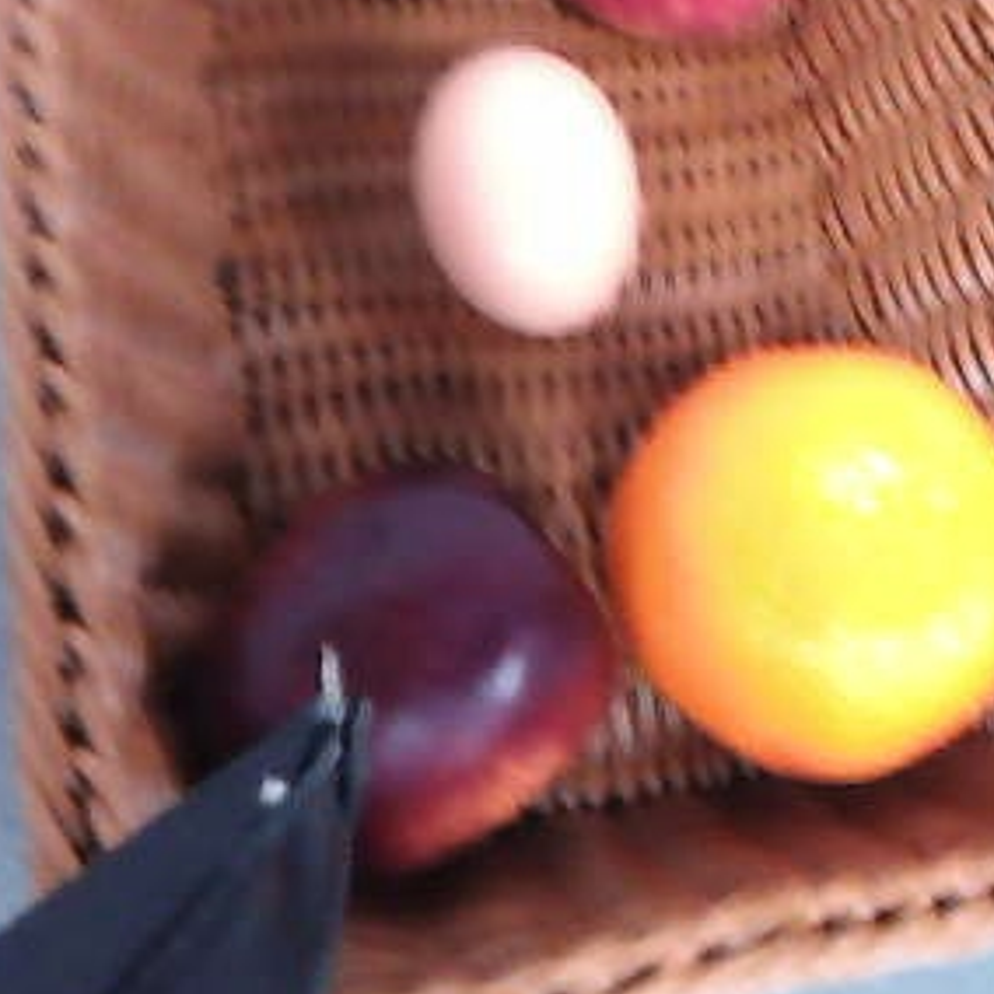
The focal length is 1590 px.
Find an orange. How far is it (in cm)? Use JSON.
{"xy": [824, 519], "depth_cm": 26.5}
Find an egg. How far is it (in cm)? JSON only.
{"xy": [526, 176], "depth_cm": 29.7}
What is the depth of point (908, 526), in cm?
26.7
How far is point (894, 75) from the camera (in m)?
0.344
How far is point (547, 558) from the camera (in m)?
0.258
